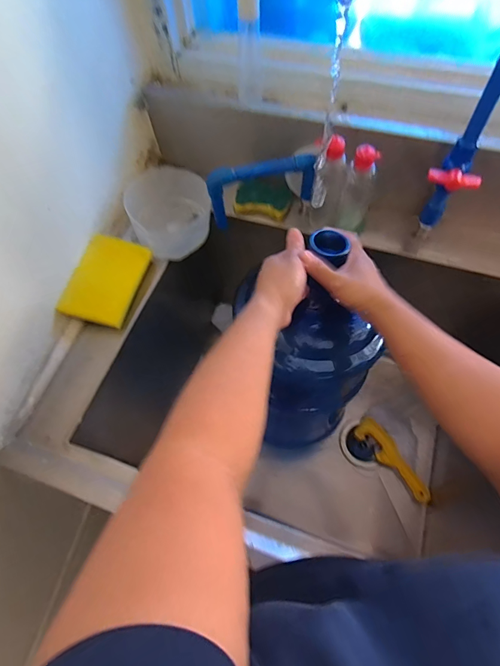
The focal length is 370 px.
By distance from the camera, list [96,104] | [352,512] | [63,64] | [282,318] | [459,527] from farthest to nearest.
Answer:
[352,512] → [459,527] → [96,104] → [63,64] → [282,318]

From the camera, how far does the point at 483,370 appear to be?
0.365 m

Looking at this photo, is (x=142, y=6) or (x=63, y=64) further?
(x=142, y=6)

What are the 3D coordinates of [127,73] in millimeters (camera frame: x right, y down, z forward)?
(-203, -429, 615)

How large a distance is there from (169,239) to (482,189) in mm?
527

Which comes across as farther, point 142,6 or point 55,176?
point 142,6

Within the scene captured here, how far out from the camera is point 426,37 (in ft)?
2.353

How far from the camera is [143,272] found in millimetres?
611

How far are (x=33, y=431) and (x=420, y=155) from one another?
2.276 ft

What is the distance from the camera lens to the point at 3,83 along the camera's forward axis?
408 mm

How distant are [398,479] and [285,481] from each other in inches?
14.33

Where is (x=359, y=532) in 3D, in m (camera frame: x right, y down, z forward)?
(0.271, 0.493, 0.917)

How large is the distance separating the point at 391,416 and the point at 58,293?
74.3 cm

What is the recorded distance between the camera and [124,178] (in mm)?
675

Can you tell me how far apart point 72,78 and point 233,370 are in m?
0.480

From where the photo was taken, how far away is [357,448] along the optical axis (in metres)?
0.872

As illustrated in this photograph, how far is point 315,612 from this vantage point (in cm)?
21.5

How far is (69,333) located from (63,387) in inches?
3.31

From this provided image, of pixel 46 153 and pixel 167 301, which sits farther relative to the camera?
pixel 167 301

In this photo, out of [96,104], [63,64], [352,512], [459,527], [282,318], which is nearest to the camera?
[282,318]

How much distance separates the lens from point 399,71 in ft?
1.924

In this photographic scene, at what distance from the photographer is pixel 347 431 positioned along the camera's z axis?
87.8 centimetres

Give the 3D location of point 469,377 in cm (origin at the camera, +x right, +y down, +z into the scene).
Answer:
(21.7, 4.4, 36.8)
